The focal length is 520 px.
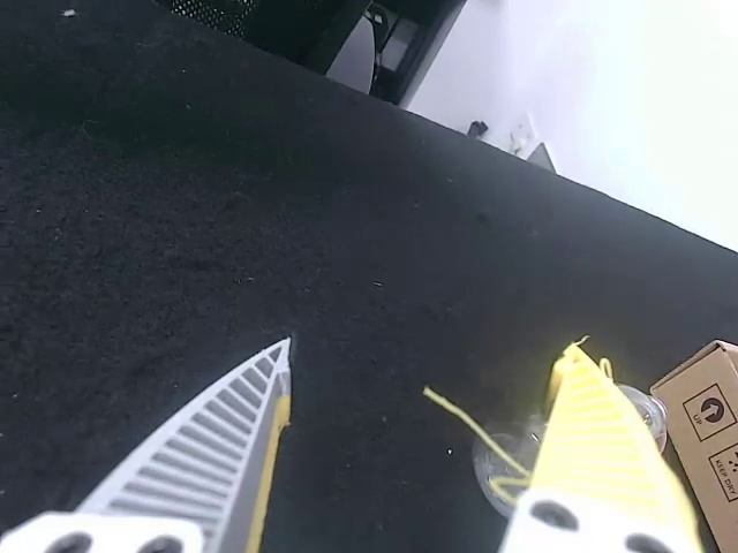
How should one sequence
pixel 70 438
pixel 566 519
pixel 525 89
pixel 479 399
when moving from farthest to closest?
pixel 525 89 > pixel 479 399 > pixel 70 438 > pixel 566 519

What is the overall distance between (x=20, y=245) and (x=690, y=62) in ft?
3.862

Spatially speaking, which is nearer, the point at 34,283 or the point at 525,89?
the point at 34,283

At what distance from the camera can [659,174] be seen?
101.0 cm

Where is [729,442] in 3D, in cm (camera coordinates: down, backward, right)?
(8.5, -25.7, 18.5)

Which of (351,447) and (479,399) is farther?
(479,399)

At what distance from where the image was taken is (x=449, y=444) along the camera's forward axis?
0.229 m

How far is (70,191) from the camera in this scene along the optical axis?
23.2 centimetres

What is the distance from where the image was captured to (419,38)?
1.705 meters

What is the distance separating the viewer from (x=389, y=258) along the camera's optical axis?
0.292 m

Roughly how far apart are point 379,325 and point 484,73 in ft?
5.325

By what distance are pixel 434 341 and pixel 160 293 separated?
133 mm

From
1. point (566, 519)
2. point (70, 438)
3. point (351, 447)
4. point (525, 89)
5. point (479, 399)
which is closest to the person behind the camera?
point (566, 519)

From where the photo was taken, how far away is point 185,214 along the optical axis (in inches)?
9.84

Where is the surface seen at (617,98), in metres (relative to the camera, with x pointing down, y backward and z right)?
(-0.389, -1.188, 0.594)

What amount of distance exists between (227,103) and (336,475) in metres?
0.231

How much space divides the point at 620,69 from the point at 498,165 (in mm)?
990

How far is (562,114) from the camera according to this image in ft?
4.540

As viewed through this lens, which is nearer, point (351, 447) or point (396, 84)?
point (351, 447)

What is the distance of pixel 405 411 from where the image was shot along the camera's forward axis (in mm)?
230

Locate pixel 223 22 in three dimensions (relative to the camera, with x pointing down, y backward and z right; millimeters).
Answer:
(-206, -436, -109)

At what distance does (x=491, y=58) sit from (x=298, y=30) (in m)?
1.393

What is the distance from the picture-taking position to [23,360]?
179mm
